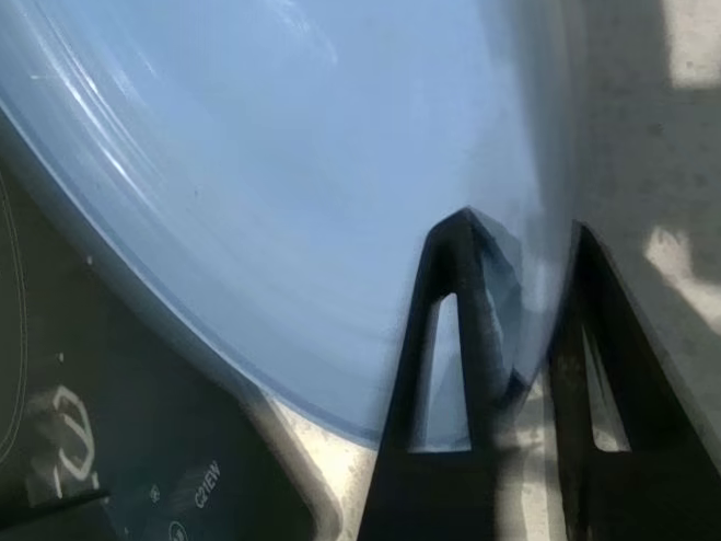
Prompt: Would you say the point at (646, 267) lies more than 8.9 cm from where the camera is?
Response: yes

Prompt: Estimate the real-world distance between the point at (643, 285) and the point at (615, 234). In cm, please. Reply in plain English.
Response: The Euclidean distance from the point at (643, 285) to the point at (615, 234) measures 1.1 cm.

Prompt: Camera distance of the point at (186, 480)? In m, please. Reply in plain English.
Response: The point at (186, 480) lies at roughly 0.242 m from the camera.

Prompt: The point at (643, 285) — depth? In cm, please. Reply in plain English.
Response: In camera coordinates, the point at (643, 285) has a depth of 12.6 cm.

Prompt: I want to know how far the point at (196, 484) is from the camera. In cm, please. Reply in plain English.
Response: From where the picture was taken, the point at (196, 484) is about 23.8 cm away.

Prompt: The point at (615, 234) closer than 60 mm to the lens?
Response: no

